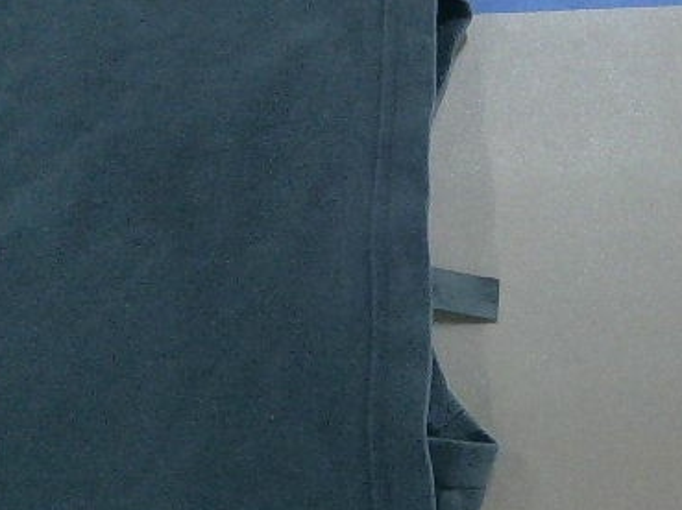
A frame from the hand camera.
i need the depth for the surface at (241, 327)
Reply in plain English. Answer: From the look of it, the surface at (241, 327) is 32.1 cm from the camera.
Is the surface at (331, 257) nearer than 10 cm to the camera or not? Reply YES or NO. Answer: NO
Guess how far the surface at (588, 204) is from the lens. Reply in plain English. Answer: From the viewpoint of this photo, the surface at (588, 204) is 32.5 cm away.
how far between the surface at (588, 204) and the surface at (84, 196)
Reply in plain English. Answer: Measured point to point, the surface at (588, 204) and the surface at (84, 196) are 19.8 cm apart.
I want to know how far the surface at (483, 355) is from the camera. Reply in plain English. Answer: The surface at (483, 355) lies at roughly 31.5 cm from the camera.
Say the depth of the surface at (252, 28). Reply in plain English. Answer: Relative to the camera, the surface at (252, 28) sits at a depth of 35.7 cm.
